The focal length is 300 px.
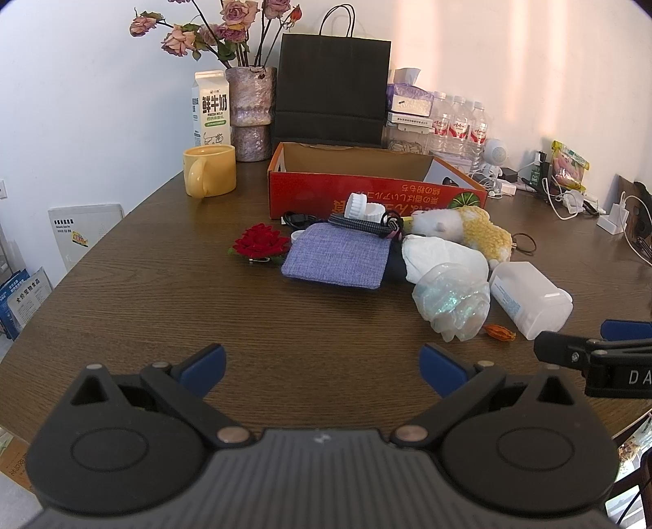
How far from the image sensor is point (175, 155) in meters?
0.786

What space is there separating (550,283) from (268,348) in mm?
294

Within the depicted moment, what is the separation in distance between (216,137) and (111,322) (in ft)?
1.721

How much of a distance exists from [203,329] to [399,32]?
837 millimetres

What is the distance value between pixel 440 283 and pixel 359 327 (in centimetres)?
7.9

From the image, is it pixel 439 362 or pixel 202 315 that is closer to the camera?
pixel 439 362

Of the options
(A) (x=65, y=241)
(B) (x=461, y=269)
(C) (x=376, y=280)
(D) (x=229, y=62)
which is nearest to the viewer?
(B) (x=461, y=269)

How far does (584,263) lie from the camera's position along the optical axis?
0.408 meters

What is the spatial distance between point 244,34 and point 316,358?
0.638 m

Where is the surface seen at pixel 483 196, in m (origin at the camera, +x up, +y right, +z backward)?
(0.117, 0.248, -0.415)

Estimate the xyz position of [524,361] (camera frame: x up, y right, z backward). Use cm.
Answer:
(-8.3, 18.5, -22.7)

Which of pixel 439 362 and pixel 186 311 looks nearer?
pixel 439 362

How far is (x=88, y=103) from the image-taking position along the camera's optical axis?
2.142ft

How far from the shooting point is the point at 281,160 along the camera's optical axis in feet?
1.744

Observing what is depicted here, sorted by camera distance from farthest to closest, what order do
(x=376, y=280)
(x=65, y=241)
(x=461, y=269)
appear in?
(x=65, y=241) > (x=376, y=280) > (x=461, y=269)

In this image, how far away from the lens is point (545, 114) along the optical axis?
69.7cm

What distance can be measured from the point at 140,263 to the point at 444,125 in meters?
0.775

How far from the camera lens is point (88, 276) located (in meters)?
0.285

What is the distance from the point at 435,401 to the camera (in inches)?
7.71

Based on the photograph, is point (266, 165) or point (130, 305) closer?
point (130, 305)

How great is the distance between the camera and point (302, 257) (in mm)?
305

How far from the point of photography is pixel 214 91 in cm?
55.7

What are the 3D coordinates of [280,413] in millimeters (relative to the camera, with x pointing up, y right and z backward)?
(-94, -29, -185)
